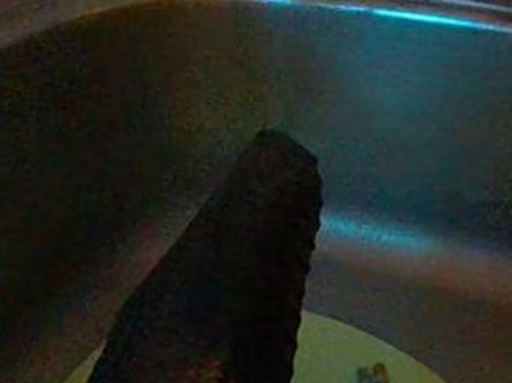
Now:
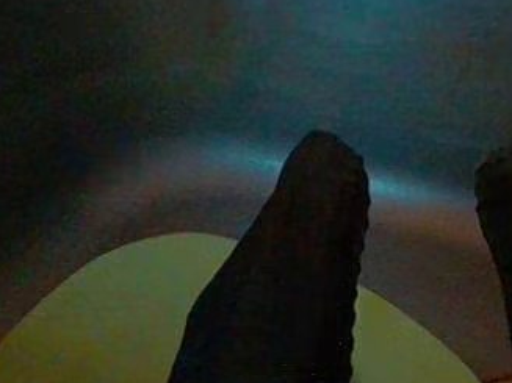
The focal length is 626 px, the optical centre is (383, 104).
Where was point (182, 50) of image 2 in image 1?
[216, 112]
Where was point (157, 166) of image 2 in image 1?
hidden
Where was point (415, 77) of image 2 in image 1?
[441, 134]
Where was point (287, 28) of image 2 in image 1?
[316, 89]
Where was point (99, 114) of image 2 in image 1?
[137, 175]
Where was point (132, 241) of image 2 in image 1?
hidden
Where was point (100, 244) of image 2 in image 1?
hidden
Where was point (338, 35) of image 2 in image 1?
[366, 94]
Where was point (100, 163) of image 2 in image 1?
[138, 222]
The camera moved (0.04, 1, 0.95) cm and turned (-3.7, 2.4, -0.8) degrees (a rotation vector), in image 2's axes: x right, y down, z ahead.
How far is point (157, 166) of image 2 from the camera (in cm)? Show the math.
In image 1: hidden, so can't triangulate
Depth by eye ≈ 37.7 cm
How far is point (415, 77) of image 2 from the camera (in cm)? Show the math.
In image 1: (441, 134)
Lens distortion: small
Corrected for the turn = (441, 134) rotated by (3.7, -2.4, 0.8) degrees = (414, 94)
Parallax in y = 94 - 77 = 17 px
Pixels from centre = 94 - 104 = -10 px
Depth = (focal length * move down - pixels from centre * move ahead) / parallax = (626 * 1 - (-10) * 0.95) / 17 = (626 - (-9.5)) / 17 = 635.5 / 17 = 37.4 cm
